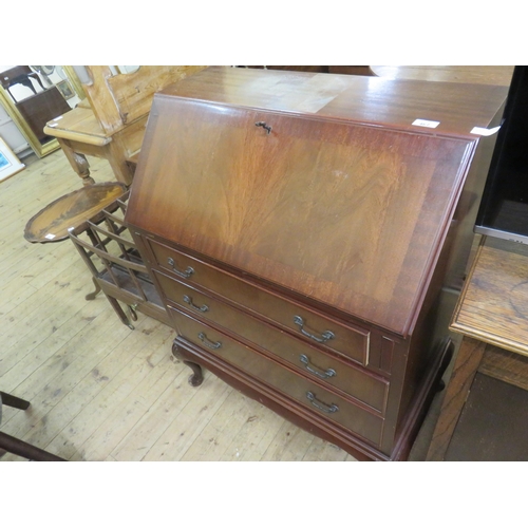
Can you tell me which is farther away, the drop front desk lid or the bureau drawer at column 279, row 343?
The bureau drawer.
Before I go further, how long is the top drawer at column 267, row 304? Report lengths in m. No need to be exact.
0.6 m.
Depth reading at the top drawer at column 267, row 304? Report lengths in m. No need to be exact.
1.2 m.
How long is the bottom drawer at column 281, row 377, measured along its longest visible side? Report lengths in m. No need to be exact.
0.7 m.
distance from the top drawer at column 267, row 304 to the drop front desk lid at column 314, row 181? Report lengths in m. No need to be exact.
0.3 m.
